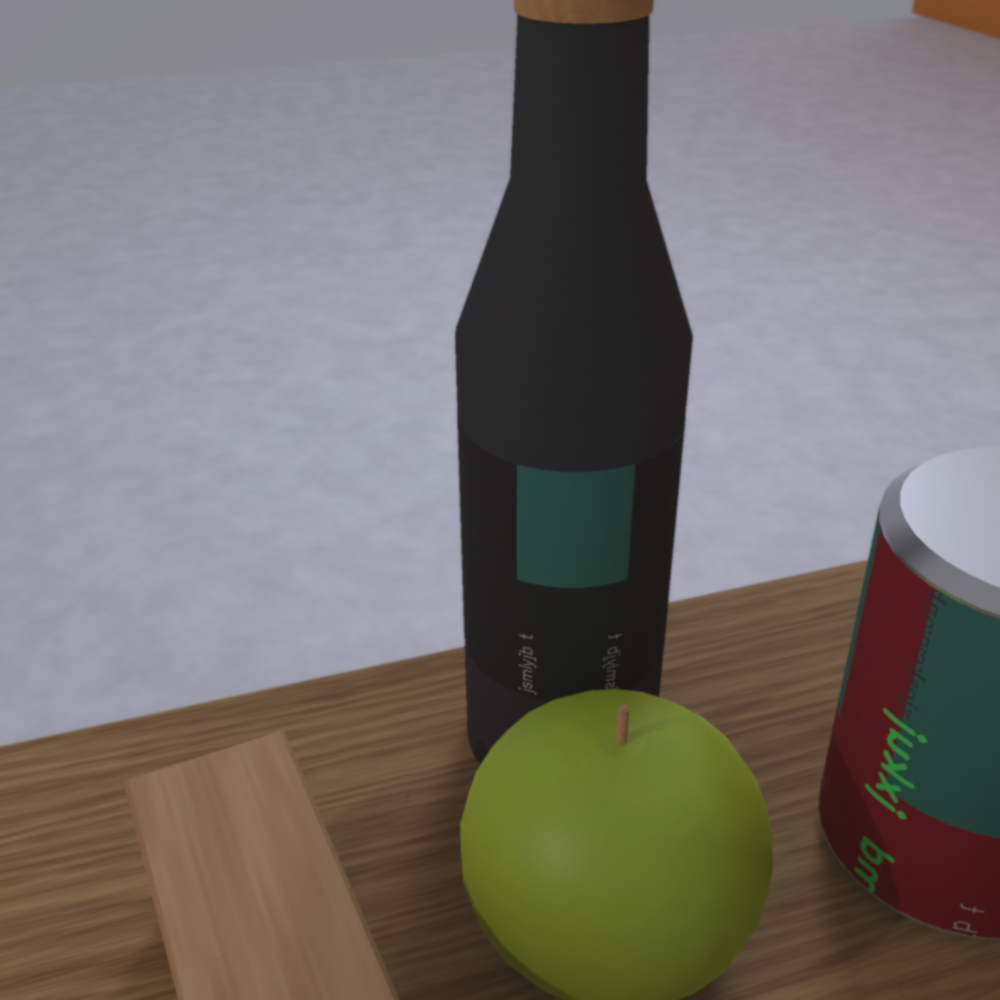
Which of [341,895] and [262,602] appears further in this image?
[262,602]

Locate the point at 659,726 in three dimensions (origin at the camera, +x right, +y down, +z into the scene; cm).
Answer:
(3.7, 5.3, 26.8)

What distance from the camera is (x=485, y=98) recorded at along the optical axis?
381.3 cm

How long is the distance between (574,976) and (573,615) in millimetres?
89

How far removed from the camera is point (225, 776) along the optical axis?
0.276m

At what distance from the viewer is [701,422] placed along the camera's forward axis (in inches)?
77.65

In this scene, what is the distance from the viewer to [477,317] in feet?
0.896

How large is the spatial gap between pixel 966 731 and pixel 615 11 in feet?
0.580

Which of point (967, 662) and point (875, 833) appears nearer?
point (967, 662)

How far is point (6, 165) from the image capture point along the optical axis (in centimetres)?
323.1

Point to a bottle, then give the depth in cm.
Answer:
(570, 384), 26.3 cm

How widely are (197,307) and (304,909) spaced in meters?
2.286

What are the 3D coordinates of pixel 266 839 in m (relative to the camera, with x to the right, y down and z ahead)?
(-0.053, 0.077, 0.260)

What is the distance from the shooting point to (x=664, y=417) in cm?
27.8

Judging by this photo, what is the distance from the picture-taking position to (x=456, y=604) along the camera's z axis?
5.110 feet

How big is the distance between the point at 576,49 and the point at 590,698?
149mm

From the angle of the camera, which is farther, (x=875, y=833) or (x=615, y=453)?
(x=875, y=833)

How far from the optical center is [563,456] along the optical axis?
0.273 metres
